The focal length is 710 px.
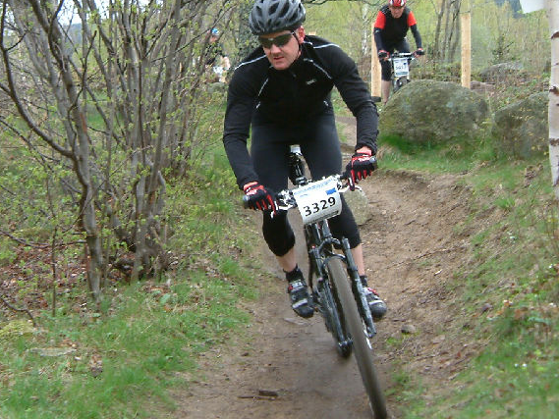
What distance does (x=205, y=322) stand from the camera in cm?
589

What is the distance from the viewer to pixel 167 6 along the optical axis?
5974mm

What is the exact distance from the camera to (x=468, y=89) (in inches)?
411

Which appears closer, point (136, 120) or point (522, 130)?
point (136, 120)

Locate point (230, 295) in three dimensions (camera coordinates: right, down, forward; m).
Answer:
(-0.45, 0.79, 6.57)

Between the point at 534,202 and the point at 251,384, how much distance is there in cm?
287

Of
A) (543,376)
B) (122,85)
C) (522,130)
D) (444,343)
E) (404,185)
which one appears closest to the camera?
(543,376)

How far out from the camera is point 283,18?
4.40m

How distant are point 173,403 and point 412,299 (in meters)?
2.36

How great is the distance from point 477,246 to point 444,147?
4.18m

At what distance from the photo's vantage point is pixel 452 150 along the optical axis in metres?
10.0

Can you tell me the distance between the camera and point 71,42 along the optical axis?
5410 mm

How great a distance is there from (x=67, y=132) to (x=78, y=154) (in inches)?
7.2

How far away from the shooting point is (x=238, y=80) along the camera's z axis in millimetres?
4708

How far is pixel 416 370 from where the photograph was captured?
15.0ft

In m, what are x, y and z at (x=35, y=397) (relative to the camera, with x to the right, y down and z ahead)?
(-1.38, 1.07, 4.10)

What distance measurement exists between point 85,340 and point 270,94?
2.15m

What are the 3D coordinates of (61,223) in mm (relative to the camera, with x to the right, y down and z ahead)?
(-1753, 109, 5759)

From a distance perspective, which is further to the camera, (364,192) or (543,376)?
(364,192)

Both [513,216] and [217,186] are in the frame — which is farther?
[217,186]

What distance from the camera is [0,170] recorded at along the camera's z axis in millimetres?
8759

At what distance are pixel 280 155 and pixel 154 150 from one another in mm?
1733

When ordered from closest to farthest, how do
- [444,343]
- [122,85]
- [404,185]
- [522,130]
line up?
1. [444,343]
2. [122,85]
3. [522,130]
4. [404,185]
